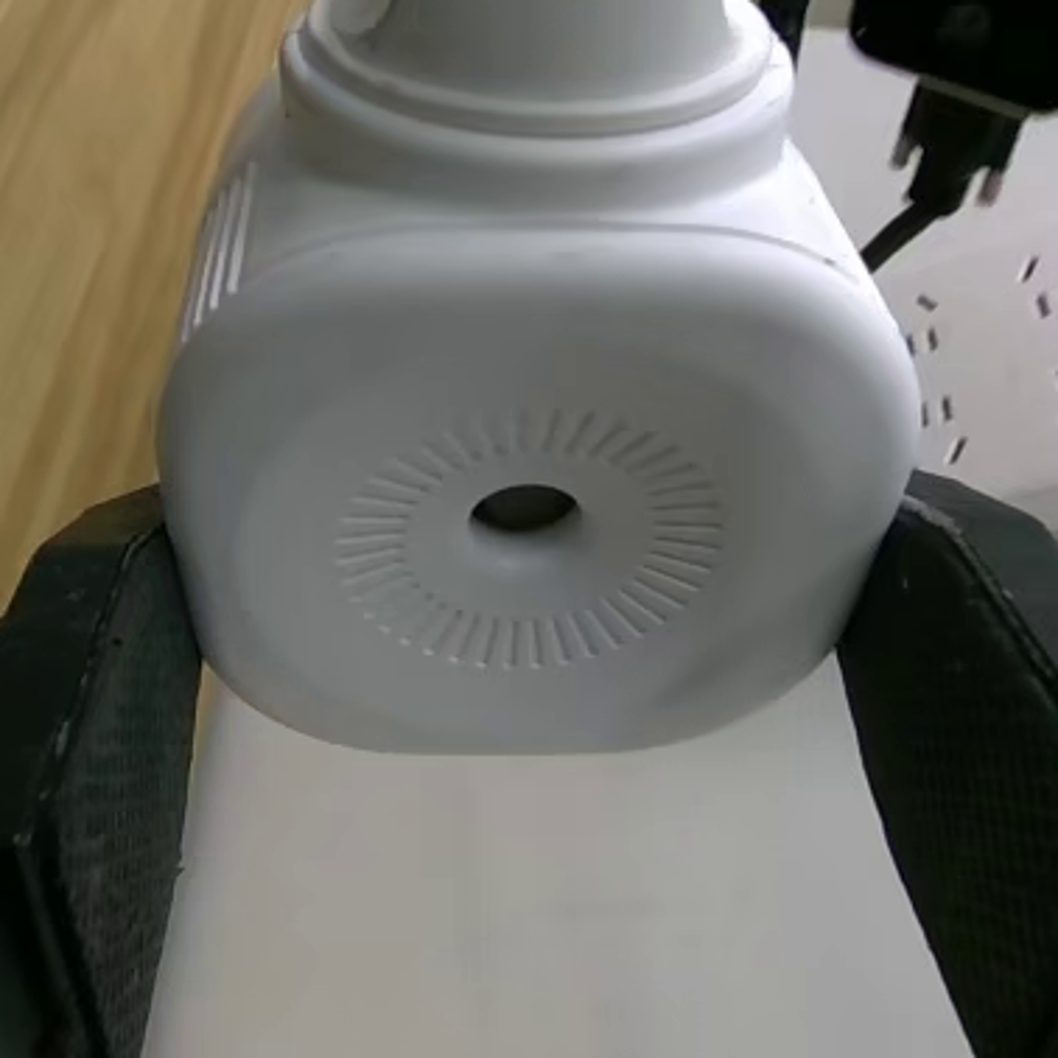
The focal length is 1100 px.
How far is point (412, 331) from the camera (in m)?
0.072
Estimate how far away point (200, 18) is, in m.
0.565
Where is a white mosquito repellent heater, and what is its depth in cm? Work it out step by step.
Pixel: (541, 421)
Endpoints: (191, 282), (869, 282)
Size in the image = 869 - 191 = 678 px
Real size ≈ 4.7 cm
Distance = focal length * real size / size in the image = 1100 * 4.7 / 678 = 7.6 cm
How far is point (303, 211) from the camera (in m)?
0.077
